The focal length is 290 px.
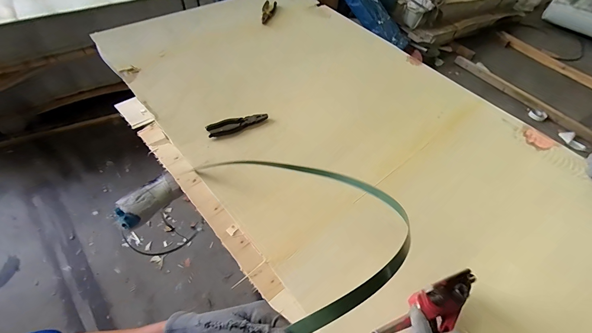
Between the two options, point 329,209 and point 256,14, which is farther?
point 256,14

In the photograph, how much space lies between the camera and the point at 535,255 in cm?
72.2

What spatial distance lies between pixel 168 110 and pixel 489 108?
1.107 metres

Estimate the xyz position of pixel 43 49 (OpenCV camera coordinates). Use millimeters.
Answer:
(-1431, -662, 1673)

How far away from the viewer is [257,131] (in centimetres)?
89.9

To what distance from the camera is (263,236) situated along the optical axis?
71.6 centimetres

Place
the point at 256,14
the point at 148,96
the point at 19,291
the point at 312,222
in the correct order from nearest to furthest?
the point at 312,222 → the point at 148,96 → the point at 256,14 → the point at 19,291

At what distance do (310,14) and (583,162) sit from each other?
1147 mm

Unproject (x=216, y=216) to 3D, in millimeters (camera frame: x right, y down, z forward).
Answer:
(-257, 159, 947)

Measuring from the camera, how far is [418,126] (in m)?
0.934

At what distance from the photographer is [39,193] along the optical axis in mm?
1714

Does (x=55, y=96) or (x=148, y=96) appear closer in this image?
(x=148, y=96)

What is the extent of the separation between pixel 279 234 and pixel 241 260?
9.65 inches

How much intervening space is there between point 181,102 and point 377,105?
0.641 metres

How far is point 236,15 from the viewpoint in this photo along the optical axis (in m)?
1.246

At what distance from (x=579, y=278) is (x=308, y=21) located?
1.285m

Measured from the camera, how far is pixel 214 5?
1.250 meters

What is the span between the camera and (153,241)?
159.4cm

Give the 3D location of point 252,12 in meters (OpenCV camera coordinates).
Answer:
(-0.188, -0.658, 1.259)

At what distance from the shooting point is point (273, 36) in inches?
52.59

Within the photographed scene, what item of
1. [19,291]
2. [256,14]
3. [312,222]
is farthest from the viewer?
[19,291]

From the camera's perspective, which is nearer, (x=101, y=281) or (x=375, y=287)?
(x=375, y=287)

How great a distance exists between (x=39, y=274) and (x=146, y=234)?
0.534m
